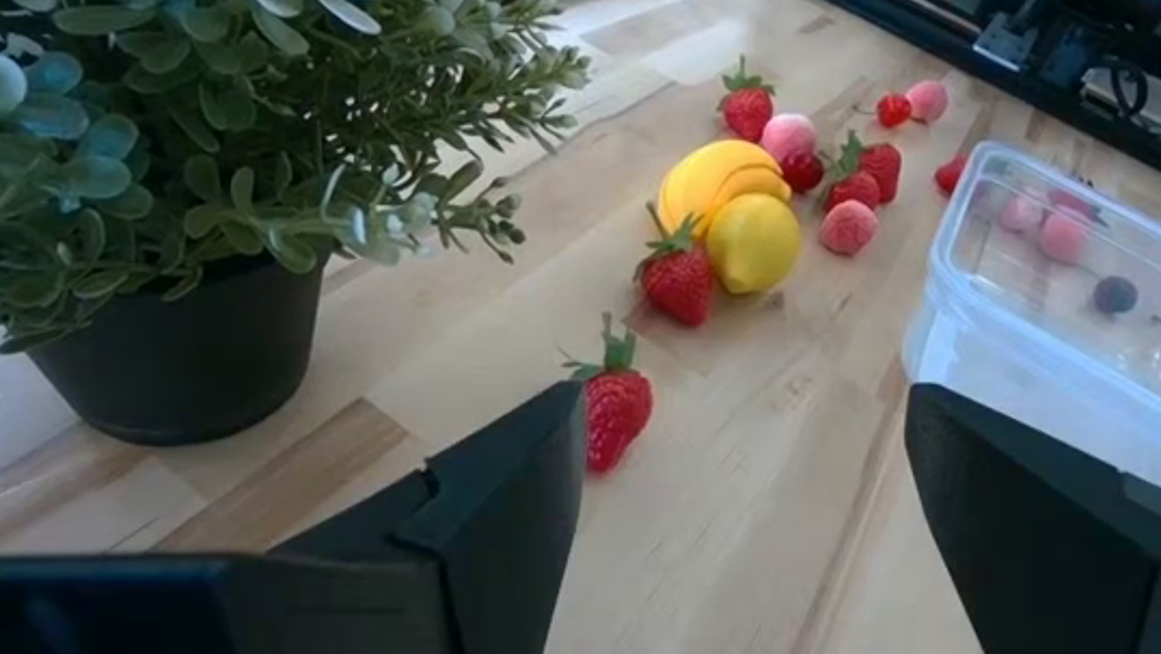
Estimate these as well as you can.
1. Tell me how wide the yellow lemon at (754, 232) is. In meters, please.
0.042 m, roughly.
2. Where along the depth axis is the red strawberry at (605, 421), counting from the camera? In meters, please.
Maybe 0.228 m.
